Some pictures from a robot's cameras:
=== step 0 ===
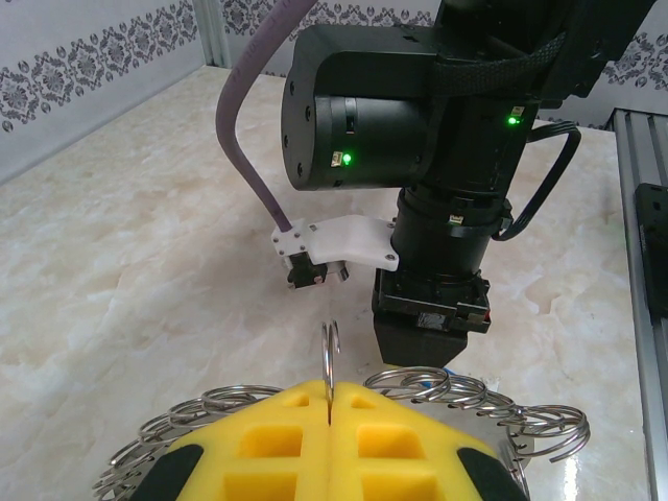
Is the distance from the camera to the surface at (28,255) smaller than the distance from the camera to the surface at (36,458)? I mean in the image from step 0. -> no
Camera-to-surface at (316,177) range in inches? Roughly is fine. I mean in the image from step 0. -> 7
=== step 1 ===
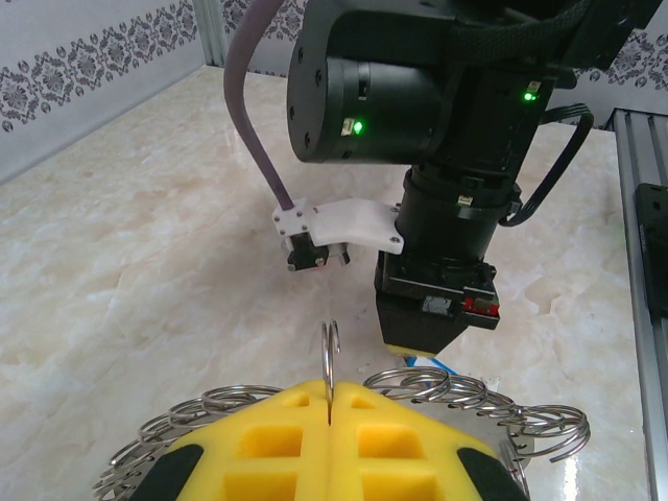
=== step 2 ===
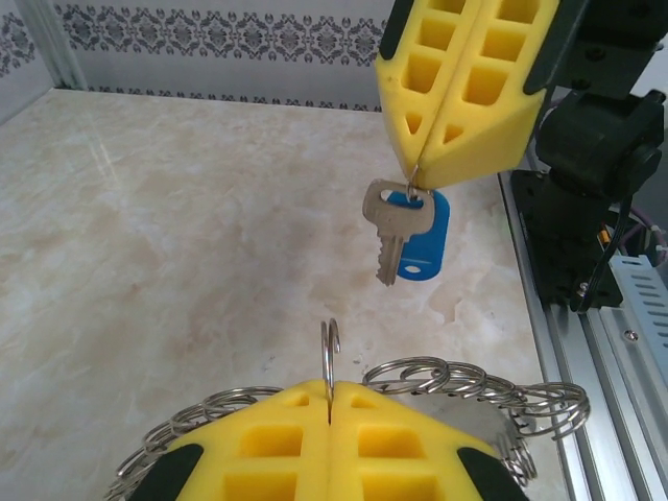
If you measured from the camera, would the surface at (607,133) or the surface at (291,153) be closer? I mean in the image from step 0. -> surface at (291,153)
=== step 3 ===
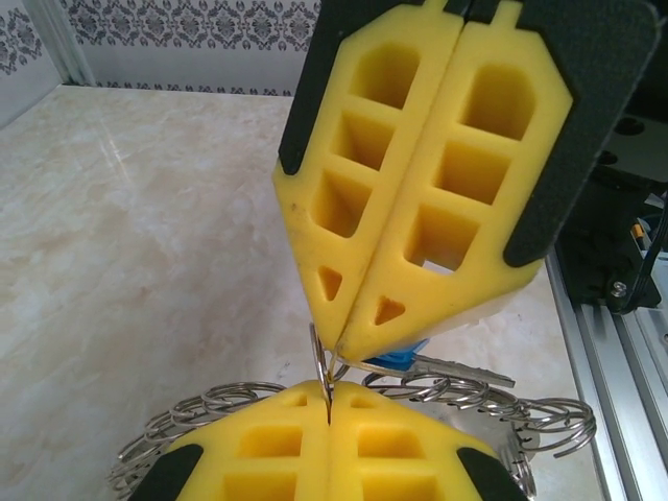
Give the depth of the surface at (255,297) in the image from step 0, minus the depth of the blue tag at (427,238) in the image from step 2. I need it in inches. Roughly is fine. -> 9
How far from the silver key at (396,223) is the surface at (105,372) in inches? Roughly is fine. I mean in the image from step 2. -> 11
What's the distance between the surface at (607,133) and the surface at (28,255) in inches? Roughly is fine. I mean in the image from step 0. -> 29
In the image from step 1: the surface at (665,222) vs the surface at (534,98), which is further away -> surface at (665,222)
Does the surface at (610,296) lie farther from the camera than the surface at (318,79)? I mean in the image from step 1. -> yes
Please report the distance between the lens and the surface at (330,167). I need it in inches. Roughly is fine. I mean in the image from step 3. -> 3
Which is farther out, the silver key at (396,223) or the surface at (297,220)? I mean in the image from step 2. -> surface at (297,220)
